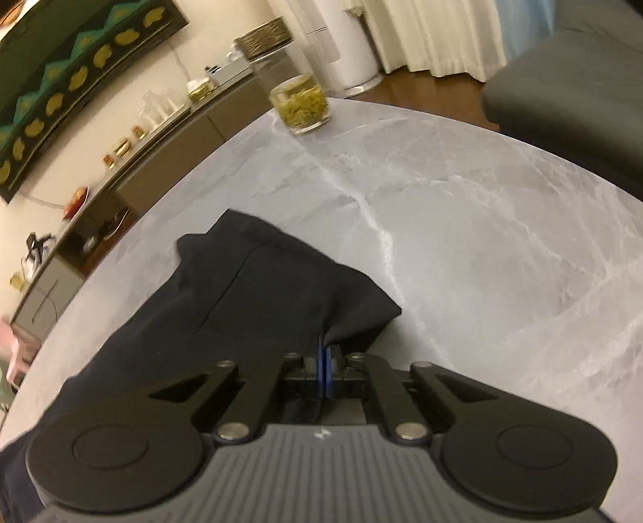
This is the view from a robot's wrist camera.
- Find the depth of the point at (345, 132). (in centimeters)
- 31.3 cm
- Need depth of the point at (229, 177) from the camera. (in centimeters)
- 36.8 cm
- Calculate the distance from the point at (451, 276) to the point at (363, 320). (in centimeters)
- 6.3 cm
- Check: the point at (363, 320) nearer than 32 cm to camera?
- yep
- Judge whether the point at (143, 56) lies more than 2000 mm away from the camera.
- nope
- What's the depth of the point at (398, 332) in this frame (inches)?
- 6.2 in
